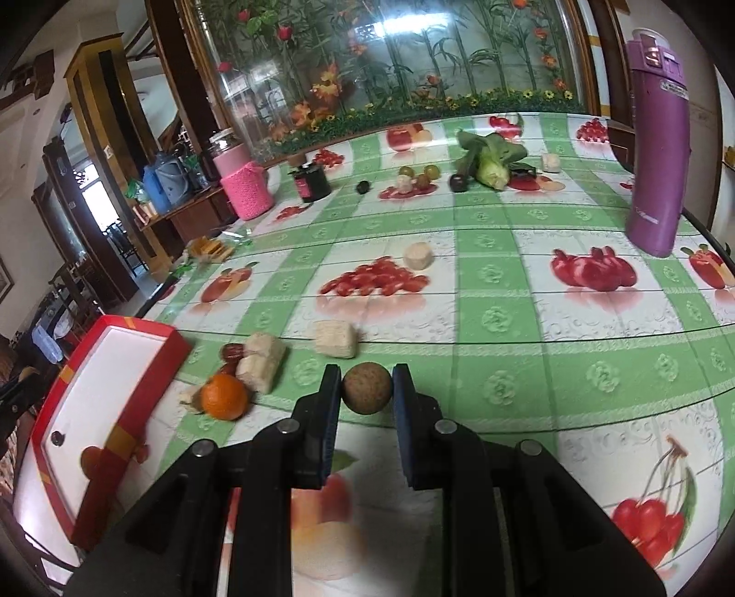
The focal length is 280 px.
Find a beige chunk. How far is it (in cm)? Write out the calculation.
Pixel: (335, 339)
Endpoints: (314, 339), (357, 339)
Apparent size = 357 - 314 = 43 px
Actual size ≈ 2.8 cm
Depth = focal length · actual size / apparent size = 280 · 2.8 / 43 = 18.2 cm
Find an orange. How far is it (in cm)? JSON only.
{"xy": [225, 398], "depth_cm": 15.8}
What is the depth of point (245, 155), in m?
0.44
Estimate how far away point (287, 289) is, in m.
0.27
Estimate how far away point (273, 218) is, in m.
0.46
